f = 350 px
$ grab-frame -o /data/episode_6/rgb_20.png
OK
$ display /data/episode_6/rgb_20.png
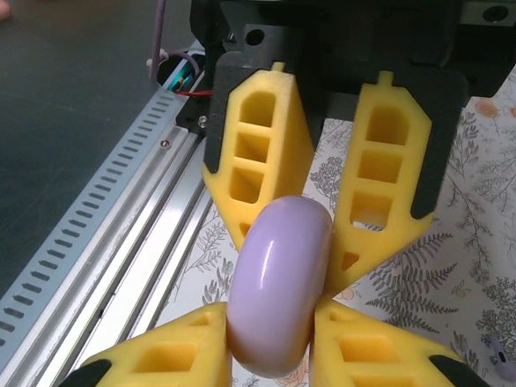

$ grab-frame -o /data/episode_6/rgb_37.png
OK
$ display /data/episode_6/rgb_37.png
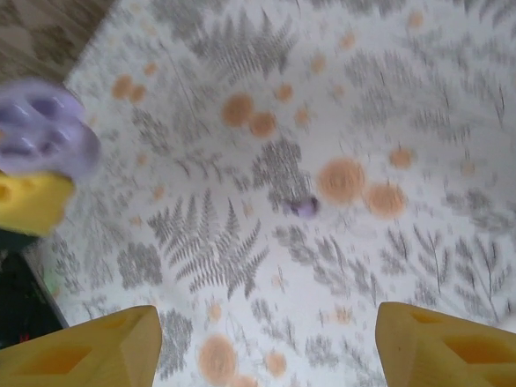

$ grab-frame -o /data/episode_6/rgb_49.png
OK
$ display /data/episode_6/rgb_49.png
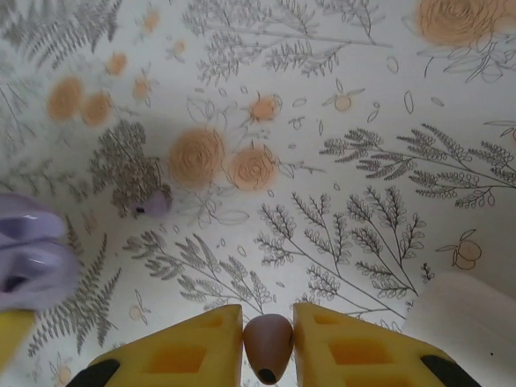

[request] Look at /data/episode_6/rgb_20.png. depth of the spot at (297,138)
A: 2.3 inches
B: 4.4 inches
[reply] B
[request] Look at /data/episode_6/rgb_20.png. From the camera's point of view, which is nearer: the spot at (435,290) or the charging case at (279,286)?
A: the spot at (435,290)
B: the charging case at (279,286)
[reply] B
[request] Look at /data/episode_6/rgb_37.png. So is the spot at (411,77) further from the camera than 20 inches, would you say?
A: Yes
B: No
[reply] B
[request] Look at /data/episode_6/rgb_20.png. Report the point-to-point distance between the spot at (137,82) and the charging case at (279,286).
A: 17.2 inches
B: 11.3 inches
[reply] A
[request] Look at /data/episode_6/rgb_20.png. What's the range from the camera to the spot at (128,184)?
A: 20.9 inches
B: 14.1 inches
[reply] B
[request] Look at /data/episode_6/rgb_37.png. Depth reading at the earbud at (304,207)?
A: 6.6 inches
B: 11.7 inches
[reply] B
